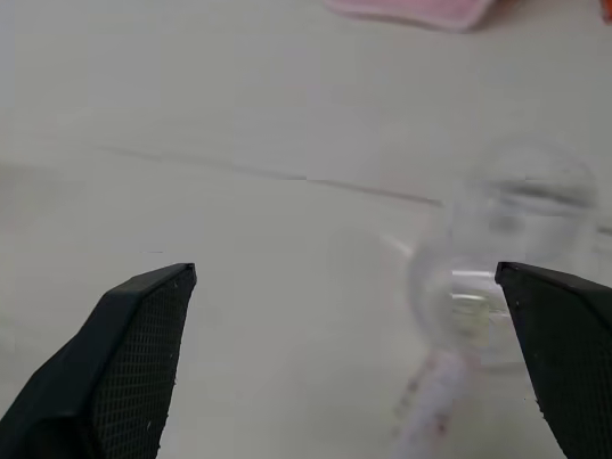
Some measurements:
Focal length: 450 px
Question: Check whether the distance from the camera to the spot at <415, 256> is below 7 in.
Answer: no

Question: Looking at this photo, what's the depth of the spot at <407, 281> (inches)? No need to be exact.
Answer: From where the picture was taken, the spot at <407, 281> is about 10 in away.

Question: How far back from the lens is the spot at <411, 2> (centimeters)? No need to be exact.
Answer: From where the picture was taken, the spot at <411, 2> is about 41 cm away.

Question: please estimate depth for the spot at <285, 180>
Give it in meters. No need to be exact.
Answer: Measured from the camera, the spot at <285, 180> is 0.32 m away.

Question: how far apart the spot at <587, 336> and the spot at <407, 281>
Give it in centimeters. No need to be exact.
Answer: The spot at <407, 281> lies at a distance from the spot at <587, 336> of about 18 cm.

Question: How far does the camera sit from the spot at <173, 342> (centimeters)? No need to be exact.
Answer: The camera is separated from the spot at <173, 342> by 9 cm.

